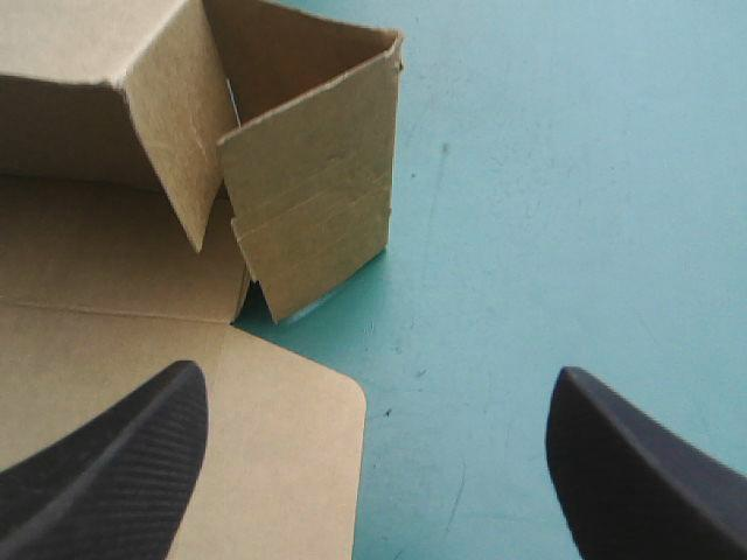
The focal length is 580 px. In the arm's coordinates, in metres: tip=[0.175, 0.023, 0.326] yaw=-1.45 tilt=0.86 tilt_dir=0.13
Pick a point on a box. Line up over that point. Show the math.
Box: at (138, 104)
Spot straight below the gripper: (374, 508)
Error right in the image ≈ -0.103 m
Error up in the image ≈ 0.142 m
Image right, in the arm's axes = (cos(yaw), sin(yaw)) = (cos(-1.45), sin(-1.45)) = (0.121, -0.993)
Image up, in the arm's axes = (-sin(yaw), cos(yaw)) = (0.993, 0.121)
Move = error right * image right + error up * image up = -0.103 * (0.121, -0.993) + 0.142 * (0.993, 0.121) = (0.129, 0.119) m
New position = tip + move = (0.175, 0.023) + (0.129, 0.119) = (0.304, 0.142) m
Length of the move = sqrt(0.129^2 + 0.119^2) = 0.176 m
Lined up before the move (within 0.02 m)? 0.176 >= 0.02, so no
